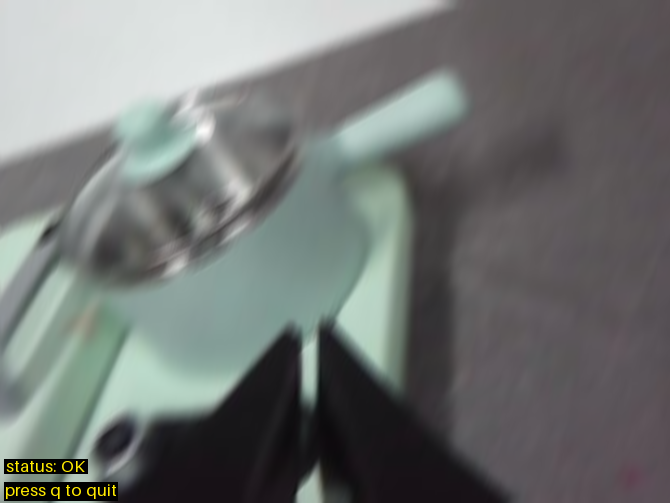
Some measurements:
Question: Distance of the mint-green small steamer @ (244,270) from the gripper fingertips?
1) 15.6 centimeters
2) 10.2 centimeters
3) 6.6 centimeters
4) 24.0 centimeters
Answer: 4

